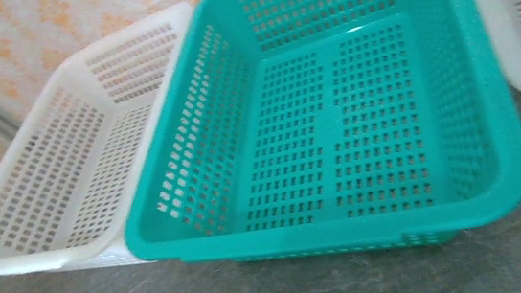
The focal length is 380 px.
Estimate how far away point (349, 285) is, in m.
0.291
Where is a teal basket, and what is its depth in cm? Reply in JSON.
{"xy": [338, 118], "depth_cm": 38.2}
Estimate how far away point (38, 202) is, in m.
0.488
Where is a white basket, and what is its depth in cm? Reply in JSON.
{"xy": [51, 210], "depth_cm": 49.7}
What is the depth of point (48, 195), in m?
0.498
